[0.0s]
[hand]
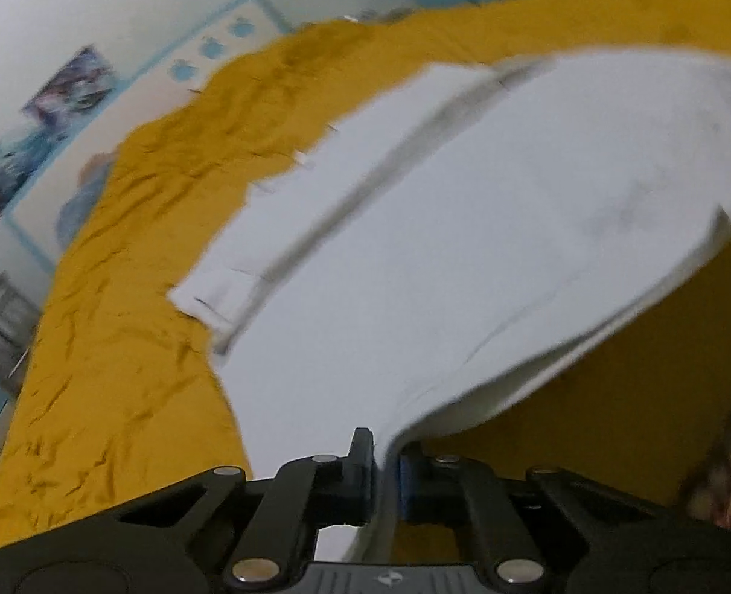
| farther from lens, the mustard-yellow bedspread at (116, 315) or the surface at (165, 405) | mustard-yellow bedspread at (116, 315) |
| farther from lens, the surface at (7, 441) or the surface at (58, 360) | surface at (58, 360) |
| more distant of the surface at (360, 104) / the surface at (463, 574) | surface at (360, 104) |
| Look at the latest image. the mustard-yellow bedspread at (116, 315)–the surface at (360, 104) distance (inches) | 21 |
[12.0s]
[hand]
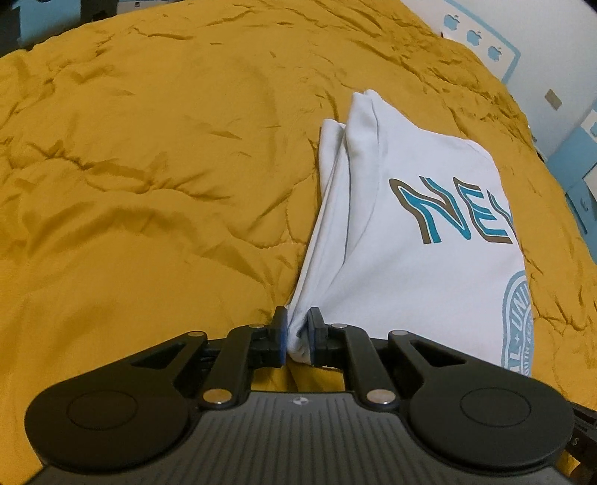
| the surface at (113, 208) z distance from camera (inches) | 5 |
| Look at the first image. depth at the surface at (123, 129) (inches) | 68 |
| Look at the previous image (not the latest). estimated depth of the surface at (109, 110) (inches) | 65 |
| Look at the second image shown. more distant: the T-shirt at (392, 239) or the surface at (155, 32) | surface at (155, 32) |
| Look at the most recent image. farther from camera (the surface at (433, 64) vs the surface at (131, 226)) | surface at (433, 64) |
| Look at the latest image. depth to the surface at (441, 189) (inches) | 9 |
